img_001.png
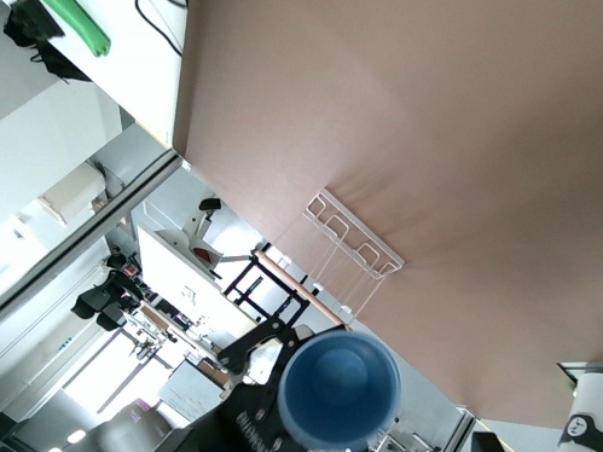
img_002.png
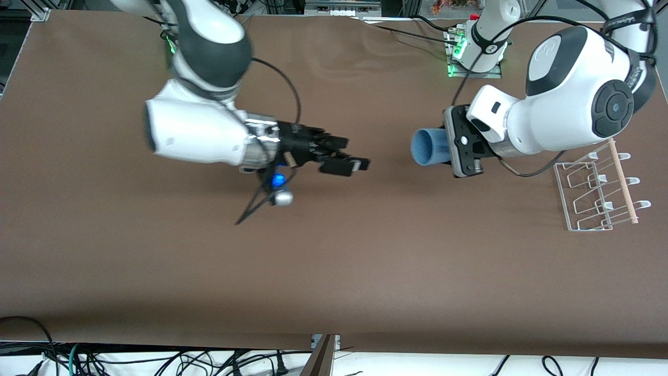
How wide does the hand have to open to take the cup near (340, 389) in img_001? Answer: around 2.9 inches
